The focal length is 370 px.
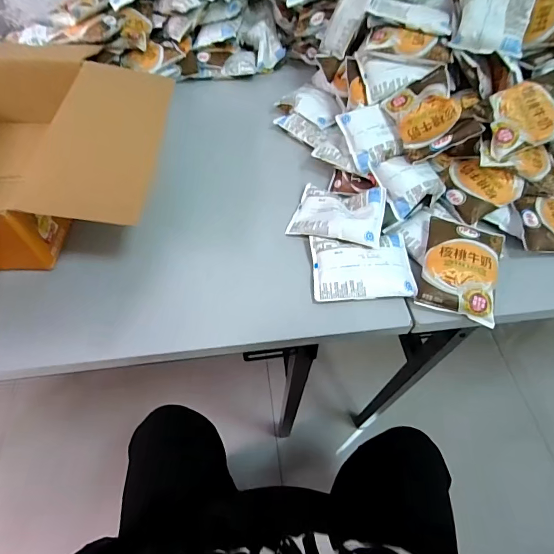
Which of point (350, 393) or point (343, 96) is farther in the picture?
point (350, 393)

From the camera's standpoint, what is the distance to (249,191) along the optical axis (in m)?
0.569

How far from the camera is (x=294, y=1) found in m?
0.657

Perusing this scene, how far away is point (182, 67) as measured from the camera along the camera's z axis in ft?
2.318

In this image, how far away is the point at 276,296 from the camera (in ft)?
1.641

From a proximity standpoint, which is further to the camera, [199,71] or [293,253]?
[199,71]

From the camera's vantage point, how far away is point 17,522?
1.001 meters

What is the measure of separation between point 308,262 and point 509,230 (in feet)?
0.945

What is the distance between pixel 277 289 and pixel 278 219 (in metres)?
0.106

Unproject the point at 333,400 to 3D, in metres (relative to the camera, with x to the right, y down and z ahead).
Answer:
(0.176, 0.387, 1.145)

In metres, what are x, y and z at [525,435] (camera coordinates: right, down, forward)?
(0.753, 0.482, 1.112)

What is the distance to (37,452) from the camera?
1049mm

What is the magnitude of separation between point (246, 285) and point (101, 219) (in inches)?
8.70

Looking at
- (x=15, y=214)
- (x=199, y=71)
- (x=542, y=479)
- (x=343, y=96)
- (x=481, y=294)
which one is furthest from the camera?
(x=542, y=479)

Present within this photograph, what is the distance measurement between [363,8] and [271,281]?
0.455 m

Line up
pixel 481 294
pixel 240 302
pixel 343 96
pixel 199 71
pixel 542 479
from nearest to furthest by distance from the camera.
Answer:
pixel 481 294, pixel 240 302, pixel 343 96, pixel 199 71, pixel 542 479

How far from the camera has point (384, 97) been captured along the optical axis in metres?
0.536

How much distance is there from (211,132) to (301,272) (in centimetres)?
31.4

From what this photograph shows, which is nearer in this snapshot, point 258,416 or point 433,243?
point 433,243

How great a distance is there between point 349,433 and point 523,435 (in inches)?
20.91

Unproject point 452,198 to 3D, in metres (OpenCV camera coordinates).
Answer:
(0.247, -0.110, 0.516)

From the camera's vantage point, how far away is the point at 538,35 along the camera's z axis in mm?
513

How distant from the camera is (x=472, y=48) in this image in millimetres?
509
